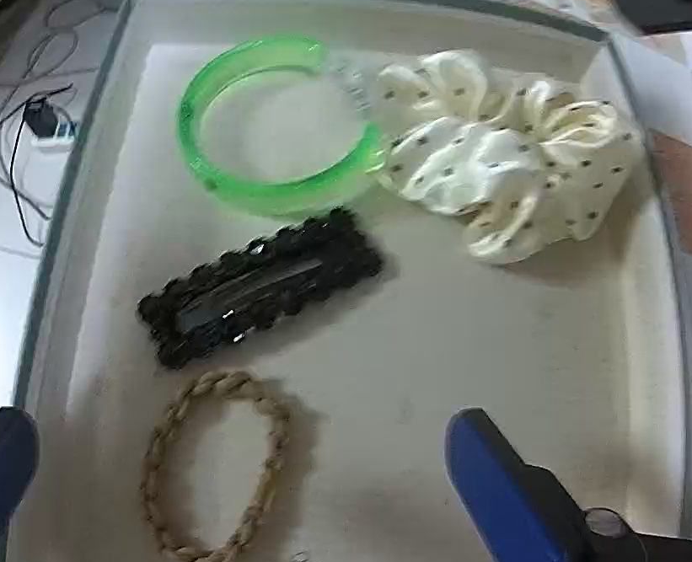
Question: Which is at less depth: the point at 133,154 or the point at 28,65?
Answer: point at 133,154

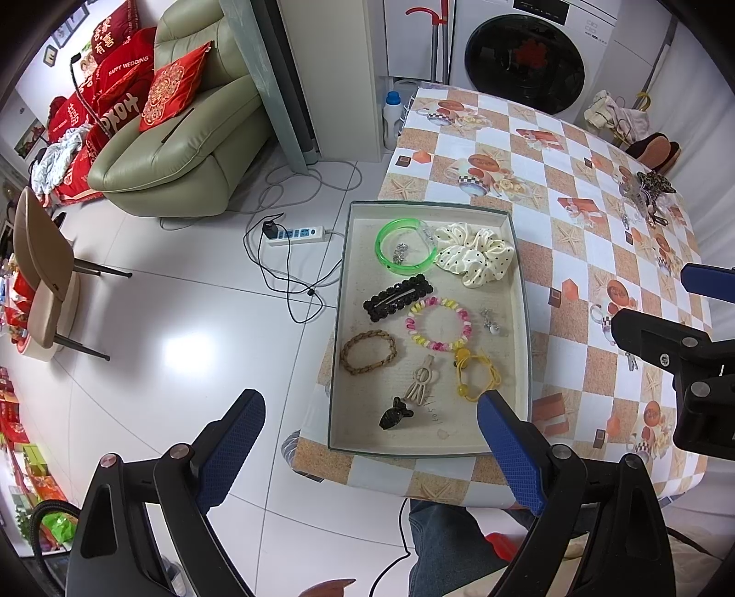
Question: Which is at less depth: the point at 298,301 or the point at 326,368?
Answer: point at 326,368

